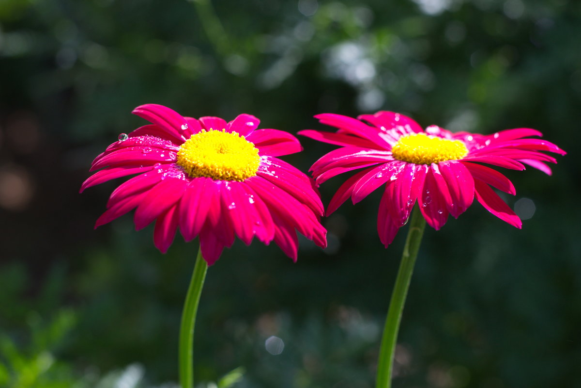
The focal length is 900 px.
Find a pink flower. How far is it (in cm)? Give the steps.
Position in the image: (424, 168)
Edges: (314, 163), (549, 172)
Size in pixels = sqrt((549 - 314)^2 + (172 - 163)^2) = 235 px
True size ≈ 5.9 cm
Depth = focal length * true size / size in pixels = 900 * 5.9 / 235 = 22.6 cm
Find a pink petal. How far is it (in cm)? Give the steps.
Position in the image: (134, 157)
Edges: (92, 166), (175, 154)
Size in pixels = sqrt((175 - 92)^2 + (166 - 154)^2) = 84 px
True size ≈ 2.1 cm
Depth = focal length * true size / size in pixels = 900 * 2.1 / 84 = 22.5 cm
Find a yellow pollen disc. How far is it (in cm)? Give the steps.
Position in the image: (218, 156)
Edges: (177, 152), (259, 160)
Size in pixels = sqrt((259 - 177)^2 + (160 - 152)^2) = 82 px
True size ≈ 2.0 cm
Depth = focal length * true size / size in pixels = 900 * 2.0 / 82 = 22.0 cm
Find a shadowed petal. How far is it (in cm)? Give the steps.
Position in the image: (435, 198)
Edges: (433, 163), (436, 230)
Size in pixels = sqrt((436 - 433)^2 + (230 - 163)^2) = 67 px
True size ≈ 1.6 cm
Depth = focal length * true size / size in pixels = 900 * 1.6 / 67 = 21.5 cm
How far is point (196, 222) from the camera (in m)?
0.20
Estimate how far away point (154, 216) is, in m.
0.20
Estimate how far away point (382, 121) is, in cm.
25.4
